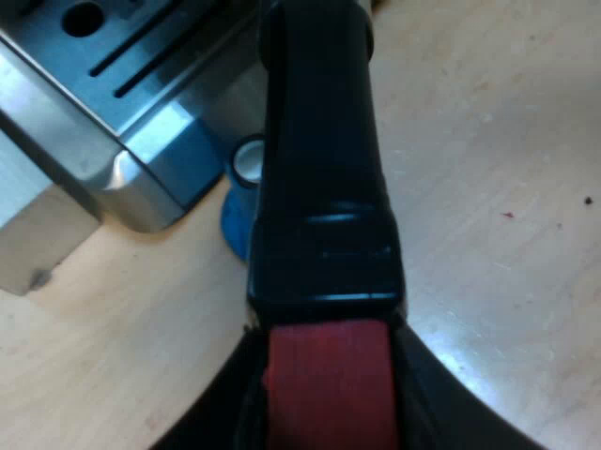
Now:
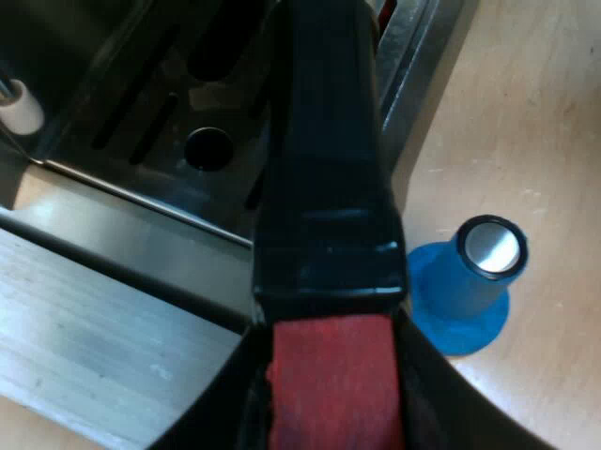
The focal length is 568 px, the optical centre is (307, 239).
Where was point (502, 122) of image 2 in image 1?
[408, 82]
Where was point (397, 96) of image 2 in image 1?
hidden
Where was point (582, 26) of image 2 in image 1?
[535, 12]
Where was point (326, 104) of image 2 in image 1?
moved
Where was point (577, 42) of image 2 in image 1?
[521, 26]
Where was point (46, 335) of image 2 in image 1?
out of view
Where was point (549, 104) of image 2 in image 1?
[461, 78]
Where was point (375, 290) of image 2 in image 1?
moved
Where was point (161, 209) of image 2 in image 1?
[26, 59]
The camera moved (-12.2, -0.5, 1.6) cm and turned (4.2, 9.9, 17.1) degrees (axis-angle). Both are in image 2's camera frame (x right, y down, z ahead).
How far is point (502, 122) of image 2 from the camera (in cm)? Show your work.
In image 1: (408, 82)
Lens distortion: small
Without the rotation = (408, 82) rotated by (-4.2, -9.9, -17.1) degrees = (266, 119)
Shift in x = 266 − 502 = -236 px
Pixels from centre = 266 − 307 = -41 px
Depth = (focal length × move right − pixels from centre × move ahead) ÷ shift = (568 × (-12.2) − (-41) × 1.6) ÷ (-236) = (-6929.6 − (-65.6)) ÷ (-236) = -6864 ÷ (-236) = 29.1 cm
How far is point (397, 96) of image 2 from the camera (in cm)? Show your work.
In image 1: hidden, so can't triangulate
Depth ≈ 23.0 cm
